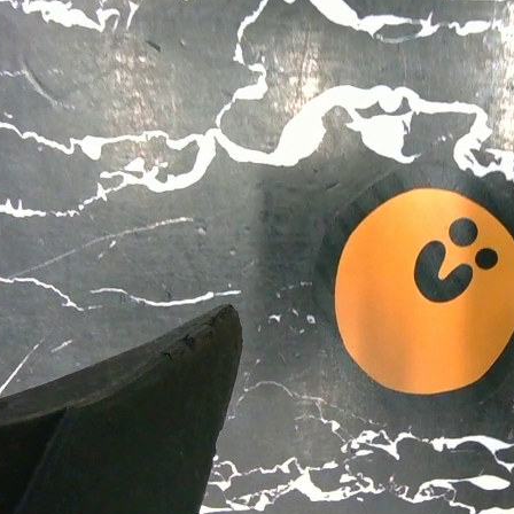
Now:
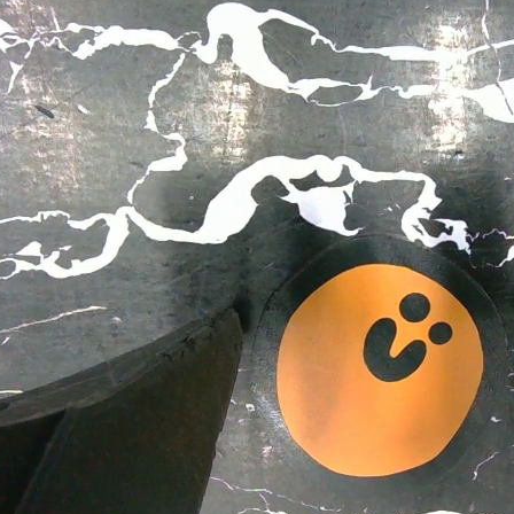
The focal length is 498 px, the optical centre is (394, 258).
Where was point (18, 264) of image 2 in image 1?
[126, 178]
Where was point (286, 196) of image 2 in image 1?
[350, 124]
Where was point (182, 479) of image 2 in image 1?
on the gripper
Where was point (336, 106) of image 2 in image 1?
[399, 41]
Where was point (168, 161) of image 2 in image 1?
[251, 89]
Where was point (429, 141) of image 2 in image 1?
[482, 75]
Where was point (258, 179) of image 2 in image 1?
[327, 108]
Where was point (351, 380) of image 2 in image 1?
[402, 298]
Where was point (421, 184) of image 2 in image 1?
[473, 116]
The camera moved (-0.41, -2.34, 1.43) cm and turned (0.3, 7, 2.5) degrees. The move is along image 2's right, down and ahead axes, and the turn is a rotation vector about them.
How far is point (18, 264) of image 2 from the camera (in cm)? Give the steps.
In image 1: (126, 178)
Lens distortion: too large to triangulate
Estimated depth ≈ 13.9 cm
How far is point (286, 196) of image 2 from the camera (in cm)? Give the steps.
In image 1: (350, 124)
Lens distortion: small
With the camera's turn undone = (350, 124) rotated by (-0.3, -7, -2.5) degrees = (282, 128)
Shift in y = 128 - 196 = -68 px
Pixels from centre = 128 - 258 = -130 px
Depth = (focal length · move down - pixels from centre · move ahead) / shift = (498 · (-2.34) - (-130) · 1.43) / (-68) = (-1165.32 - (-185.9)) / (-68) = -979.42 / (-68) = 14.4 cm
